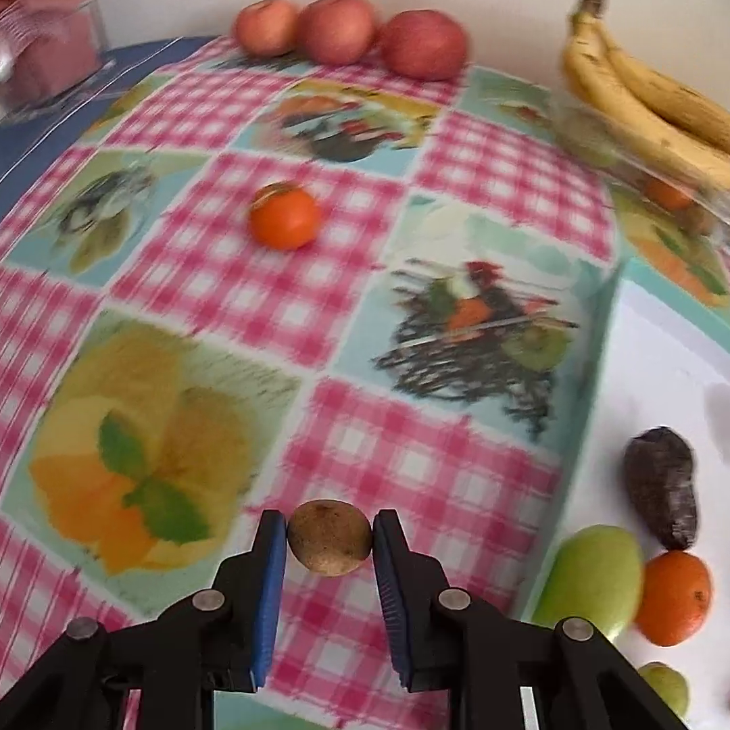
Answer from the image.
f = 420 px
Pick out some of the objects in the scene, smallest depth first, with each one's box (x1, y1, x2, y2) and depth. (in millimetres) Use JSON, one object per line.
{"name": "green apple", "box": [532, 525, 643, 640], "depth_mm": 102}
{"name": "small brown nut", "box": [287, 500, 372, 577], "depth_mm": 109}
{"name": "dark brown date", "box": [623, 427, 698, 550], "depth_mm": 115}
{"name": "small orange fruit", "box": [249, 182, 322, 251], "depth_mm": 165}

